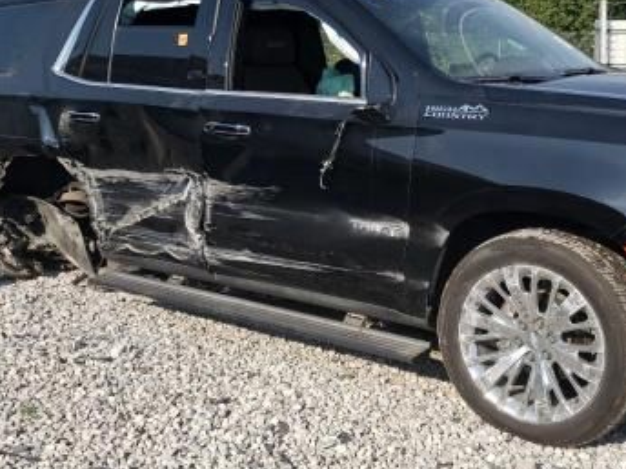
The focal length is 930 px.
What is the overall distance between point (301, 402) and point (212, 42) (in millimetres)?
1952

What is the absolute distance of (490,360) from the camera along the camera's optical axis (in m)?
4.14

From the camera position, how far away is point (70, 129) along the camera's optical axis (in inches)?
221

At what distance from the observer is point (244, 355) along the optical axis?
5.20 m

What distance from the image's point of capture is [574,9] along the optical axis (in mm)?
39847

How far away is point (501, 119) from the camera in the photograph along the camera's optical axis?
396 centimetres

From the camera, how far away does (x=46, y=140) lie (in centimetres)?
580

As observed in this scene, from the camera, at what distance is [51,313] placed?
19.7 feet

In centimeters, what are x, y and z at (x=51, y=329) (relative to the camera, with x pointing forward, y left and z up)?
(568, 157, -57)

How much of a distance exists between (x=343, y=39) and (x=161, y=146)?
1.24 m

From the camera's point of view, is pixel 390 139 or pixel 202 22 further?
pixel 202 22

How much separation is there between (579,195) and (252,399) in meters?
1.90

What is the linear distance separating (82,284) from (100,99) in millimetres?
1744

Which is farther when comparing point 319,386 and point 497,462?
point 319,386

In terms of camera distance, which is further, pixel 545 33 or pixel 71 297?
pixel 71 297

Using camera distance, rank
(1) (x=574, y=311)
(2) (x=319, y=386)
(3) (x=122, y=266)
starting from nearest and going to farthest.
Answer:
(1) (x=574, y=311), (2) (x=319, y=386), (3) (x=122, y=266)

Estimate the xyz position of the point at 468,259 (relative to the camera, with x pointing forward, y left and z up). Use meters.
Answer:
(4.10, -0.69, -0.11)

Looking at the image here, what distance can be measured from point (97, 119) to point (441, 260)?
2333mm

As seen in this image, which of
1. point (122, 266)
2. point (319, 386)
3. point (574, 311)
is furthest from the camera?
point (122, 266)

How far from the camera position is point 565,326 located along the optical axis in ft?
12.7

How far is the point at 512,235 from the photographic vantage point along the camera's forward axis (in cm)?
399

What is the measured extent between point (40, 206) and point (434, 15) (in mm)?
3036

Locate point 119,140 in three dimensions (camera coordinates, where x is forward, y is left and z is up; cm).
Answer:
(535, 110, 54)
